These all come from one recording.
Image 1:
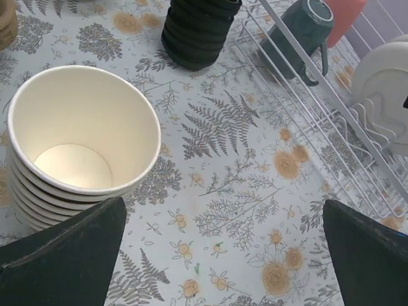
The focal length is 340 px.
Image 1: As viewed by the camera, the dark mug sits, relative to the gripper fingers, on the right.
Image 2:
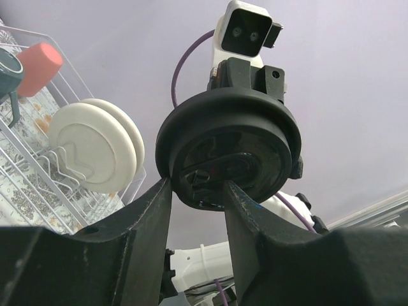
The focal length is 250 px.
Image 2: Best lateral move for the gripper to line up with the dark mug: left.
